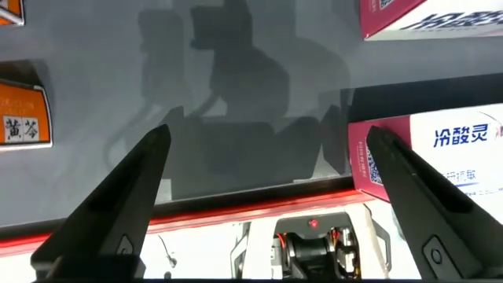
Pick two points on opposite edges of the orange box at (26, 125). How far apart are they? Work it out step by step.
Actual size ≈ 3.5 cm
Edges: (26, 85), (26, 148)
Size in the image = 148 - 85 = 63 px
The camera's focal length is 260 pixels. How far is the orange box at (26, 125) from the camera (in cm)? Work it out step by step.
Depth = focal length × actual size / size in the image = 260 × 3.5 / 63 = 14.4 cm
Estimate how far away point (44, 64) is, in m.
0.15
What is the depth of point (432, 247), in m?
0.08
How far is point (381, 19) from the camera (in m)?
0.14
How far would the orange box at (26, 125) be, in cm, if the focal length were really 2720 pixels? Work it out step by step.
Depth = focal length × actual size / size in the image = 2720 × 3.5 / 63 = 151.1 cm
